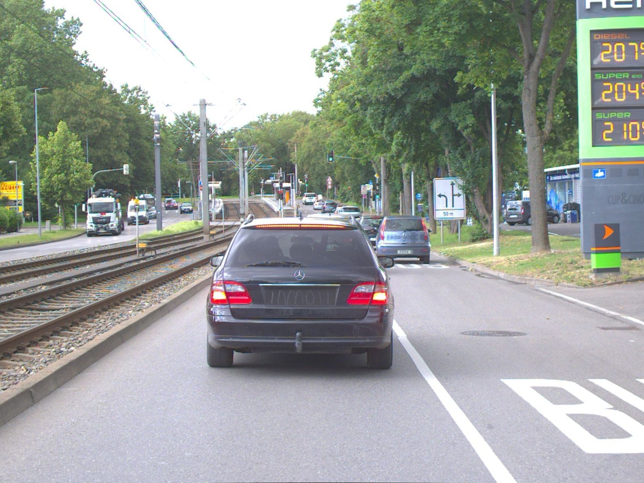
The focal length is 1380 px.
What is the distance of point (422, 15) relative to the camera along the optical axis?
35441mm

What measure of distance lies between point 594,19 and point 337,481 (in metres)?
24.8

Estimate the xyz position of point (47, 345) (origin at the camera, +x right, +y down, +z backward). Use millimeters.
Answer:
(-2994, 1125, -15021)

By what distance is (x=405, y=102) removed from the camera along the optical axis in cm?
5310

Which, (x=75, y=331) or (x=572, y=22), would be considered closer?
(x=75, y=331)

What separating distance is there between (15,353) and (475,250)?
34.5m

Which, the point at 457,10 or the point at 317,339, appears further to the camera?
the point at 457,10

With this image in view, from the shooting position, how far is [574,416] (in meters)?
10.4

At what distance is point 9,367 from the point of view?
13.0 m

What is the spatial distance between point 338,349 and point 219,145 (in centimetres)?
6132

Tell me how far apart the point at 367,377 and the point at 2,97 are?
177ft

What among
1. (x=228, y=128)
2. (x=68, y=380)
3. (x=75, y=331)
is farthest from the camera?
(x=228, y=128)

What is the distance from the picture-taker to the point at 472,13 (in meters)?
35.4

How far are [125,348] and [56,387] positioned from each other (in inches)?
151

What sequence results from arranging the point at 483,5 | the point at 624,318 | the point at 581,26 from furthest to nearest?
the point at 581,26, the point at 483,5, the point at 624,318

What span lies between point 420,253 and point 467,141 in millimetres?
12400

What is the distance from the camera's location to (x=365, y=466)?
827cm

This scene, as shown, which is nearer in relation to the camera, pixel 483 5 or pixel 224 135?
pixel 483 5

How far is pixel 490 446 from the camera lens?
899 centimetres

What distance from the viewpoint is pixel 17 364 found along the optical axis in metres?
13.1

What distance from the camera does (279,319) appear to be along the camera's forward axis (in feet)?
39.6

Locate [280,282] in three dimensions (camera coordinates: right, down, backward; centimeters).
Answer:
(-36, 36, -1218)

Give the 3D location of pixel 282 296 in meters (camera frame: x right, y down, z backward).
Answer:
(-0.35, 0.49, -12.22)
